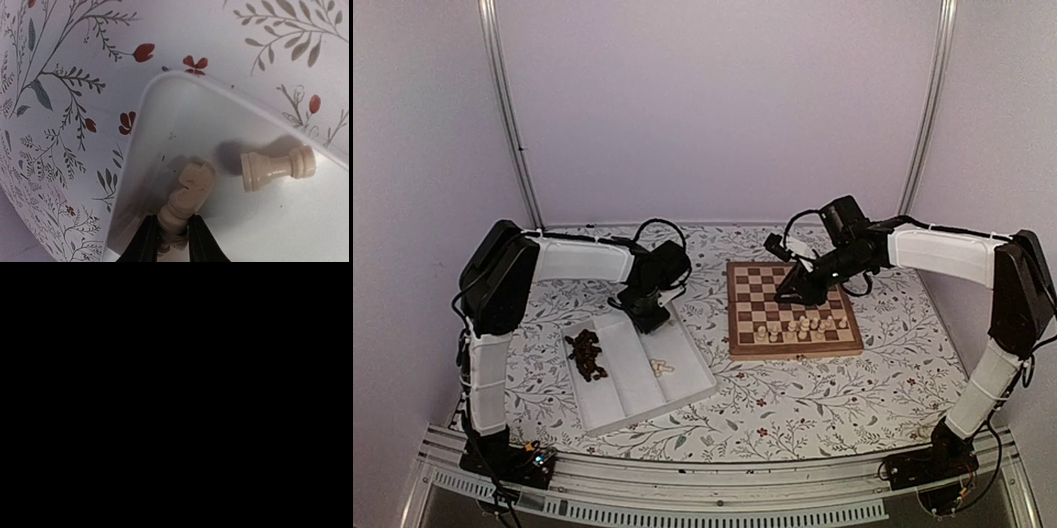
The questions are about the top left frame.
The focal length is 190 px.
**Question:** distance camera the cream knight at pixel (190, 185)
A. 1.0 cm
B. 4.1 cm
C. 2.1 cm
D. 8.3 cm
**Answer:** D.

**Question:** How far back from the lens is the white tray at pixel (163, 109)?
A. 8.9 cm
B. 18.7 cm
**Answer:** A.

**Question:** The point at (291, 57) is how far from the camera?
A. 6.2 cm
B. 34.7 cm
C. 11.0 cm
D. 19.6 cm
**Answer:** A.

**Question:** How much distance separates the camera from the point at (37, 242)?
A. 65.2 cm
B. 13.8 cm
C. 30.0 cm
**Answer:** C.

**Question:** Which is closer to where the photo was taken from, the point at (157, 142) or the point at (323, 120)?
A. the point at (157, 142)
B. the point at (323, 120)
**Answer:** B.

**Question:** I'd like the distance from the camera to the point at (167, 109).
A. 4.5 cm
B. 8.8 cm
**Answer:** B.

